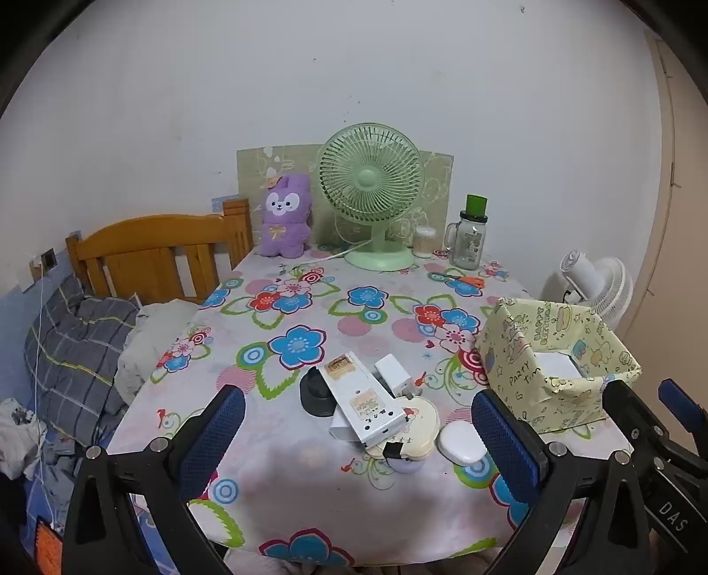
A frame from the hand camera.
Prompt: Quick one: depth of the green lid at (476, 205) (mm)? Leave out the unit.
Response: 573

Prompt: How far is the green lid at (476, 205) to the cream round case at (421, 425) (mm)? Leave out the unit.
Response: 536

Prompt: How distant is the purple plush toy at (283, 217) from the flowered tablecloth at (310, 496) (mm)? Leave out the unit.
Response: 594

Prompt: Please report the distance between the lens and the cotton-swab pot at (424, 242). Measure in mm. Leave out the unit.
Response: 686

Prompt: Estimate the distance from the camera to the point at (287, 380). Measure in mm. Leave out the unit.
Response: 329

Prompt: How far away does the long white power strip at (361, 398) sit from the point where this was shot (mm)? Leave out the unit.
Response: 241

Prompt: How much distance lies between the wooden bed headboard at (159, 248) and the long white power strip at (361, 398), point to point (mm)? Leave out the unit.
Response: 854

Prompt: Give me the depth of the white oval case at (461, 442). Measure in mm. Leave out the unit.
Response: 237

